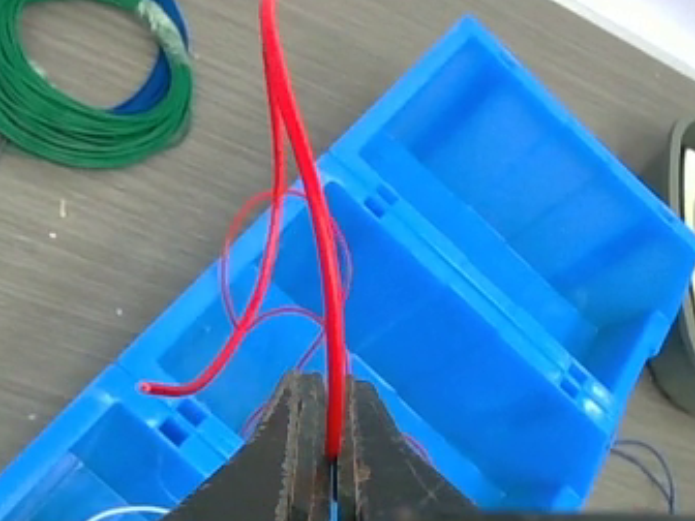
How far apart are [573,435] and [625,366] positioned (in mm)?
107

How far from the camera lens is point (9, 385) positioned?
40.1 cm

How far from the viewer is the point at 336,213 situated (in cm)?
41.0

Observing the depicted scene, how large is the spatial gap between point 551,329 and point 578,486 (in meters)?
0.140

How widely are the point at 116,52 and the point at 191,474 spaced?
0.294m

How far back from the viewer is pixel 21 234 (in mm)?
435

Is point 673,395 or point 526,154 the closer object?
point 526,154

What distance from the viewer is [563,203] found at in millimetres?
522

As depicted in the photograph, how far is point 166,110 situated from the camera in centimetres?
48.6

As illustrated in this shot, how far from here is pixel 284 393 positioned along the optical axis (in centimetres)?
13.3

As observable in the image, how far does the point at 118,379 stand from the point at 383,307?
0.552ft

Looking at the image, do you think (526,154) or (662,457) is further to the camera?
(662,457)

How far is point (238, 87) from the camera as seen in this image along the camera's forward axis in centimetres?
53.5

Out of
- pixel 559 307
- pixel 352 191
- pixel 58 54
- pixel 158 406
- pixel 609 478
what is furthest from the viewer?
pixel 559 307

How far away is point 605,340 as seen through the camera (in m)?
0.557

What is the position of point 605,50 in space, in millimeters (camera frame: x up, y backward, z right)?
(183, -718, 225)

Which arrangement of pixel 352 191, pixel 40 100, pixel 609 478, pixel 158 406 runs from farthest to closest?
pixel 609 478
pixel 40 100
pixel 352 191
pixel 158 406

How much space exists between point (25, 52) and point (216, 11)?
0.133 m

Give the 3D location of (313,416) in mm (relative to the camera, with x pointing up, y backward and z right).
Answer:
(-24, -122, -5)

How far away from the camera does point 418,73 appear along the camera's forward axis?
1.483 feet

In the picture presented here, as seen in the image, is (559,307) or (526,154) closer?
(526,154)

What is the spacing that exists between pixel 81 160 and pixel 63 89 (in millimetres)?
51

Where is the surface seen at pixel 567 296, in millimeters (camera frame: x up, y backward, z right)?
(-26, -572, 155)
